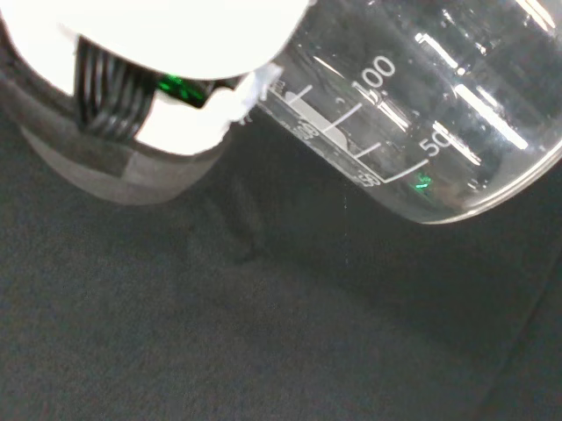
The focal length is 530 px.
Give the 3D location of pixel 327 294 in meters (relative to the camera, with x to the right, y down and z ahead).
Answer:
(0.025, 0.047, 0.303)

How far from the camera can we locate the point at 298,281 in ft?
0.973

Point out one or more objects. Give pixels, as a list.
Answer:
- handheld beaker [421, 115]

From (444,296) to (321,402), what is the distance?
9.8 cm

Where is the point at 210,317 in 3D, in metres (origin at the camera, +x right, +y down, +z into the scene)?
(-0.039, 0.056, 0.283)

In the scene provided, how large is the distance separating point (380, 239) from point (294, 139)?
0.079 m

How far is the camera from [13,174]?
0.244 meters

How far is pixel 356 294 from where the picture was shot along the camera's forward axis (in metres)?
0.309

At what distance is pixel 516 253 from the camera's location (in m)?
0.342

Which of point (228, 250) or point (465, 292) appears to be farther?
point (465, 292)

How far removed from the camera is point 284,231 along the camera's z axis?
0.290 metres

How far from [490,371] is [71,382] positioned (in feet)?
0.827

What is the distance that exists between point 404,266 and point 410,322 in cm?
3.6

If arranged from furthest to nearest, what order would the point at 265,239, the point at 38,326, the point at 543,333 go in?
the point at 543,333 → the point at 265,239 → the point at 38,326

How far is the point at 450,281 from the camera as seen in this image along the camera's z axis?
32.9 cm

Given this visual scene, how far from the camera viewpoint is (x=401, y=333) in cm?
32.3

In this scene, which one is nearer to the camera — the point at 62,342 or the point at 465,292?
the point at 62,342

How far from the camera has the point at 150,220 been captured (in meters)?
0.266
